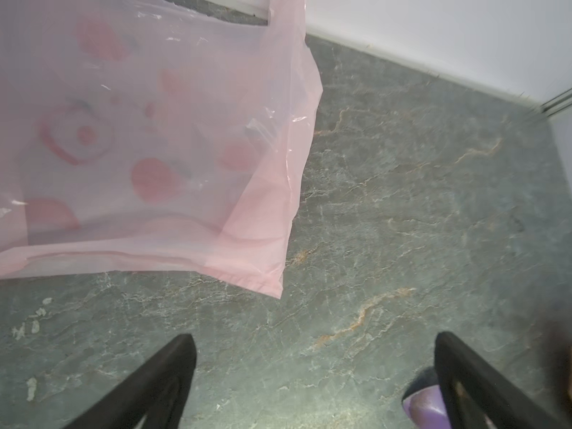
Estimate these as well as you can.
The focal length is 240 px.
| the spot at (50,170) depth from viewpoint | 0.273 metres |
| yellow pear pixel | can't see any yellow pear |
